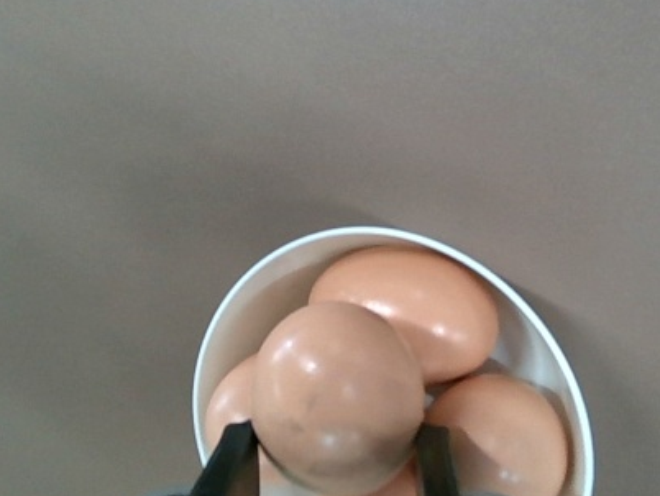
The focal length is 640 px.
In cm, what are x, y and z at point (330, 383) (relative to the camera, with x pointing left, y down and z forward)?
(0.0, 3.1, 14.7)

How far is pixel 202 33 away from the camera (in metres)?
0.24

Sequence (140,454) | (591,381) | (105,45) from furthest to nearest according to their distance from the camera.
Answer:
(140,454)
(105,45)
(591,381)

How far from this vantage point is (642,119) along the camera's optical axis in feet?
0.59

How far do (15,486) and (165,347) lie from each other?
0.392 ft

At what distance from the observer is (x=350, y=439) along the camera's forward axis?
14.6 cm

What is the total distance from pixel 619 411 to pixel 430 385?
6.2cm

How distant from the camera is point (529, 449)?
163mm

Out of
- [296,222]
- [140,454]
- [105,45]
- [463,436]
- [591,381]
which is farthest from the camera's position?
[140,454]

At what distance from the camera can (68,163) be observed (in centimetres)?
27.1

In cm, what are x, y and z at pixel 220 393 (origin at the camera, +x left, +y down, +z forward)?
(3.2, 4.4, 19.5)

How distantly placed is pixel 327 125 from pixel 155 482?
17.0 centimetres

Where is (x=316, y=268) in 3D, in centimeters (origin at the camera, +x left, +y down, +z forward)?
(0.4, 0.6, 19.9)

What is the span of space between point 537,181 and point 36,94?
20.7cm

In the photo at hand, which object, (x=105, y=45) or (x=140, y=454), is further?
(x=140, y=454)

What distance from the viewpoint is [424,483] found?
13.1 centimetres

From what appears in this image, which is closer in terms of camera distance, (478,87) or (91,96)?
(478,87)

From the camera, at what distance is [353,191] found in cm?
22.1

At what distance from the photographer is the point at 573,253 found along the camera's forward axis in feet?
0.64

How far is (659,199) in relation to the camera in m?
0.18

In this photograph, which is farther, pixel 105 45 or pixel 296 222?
pixel 105 45

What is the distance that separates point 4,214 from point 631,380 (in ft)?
0.86
